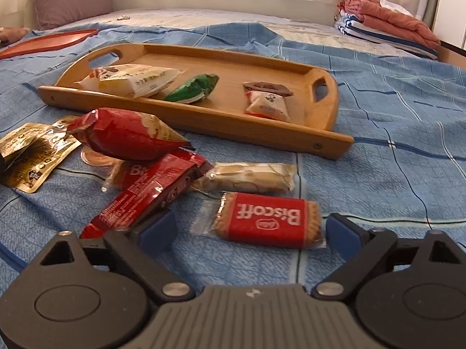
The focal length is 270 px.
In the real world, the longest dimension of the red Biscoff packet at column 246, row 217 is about 6 centimetres.
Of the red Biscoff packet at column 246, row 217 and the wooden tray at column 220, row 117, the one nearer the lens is the red Biscoff packet.
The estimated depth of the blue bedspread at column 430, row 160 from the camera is 25 centimetres.
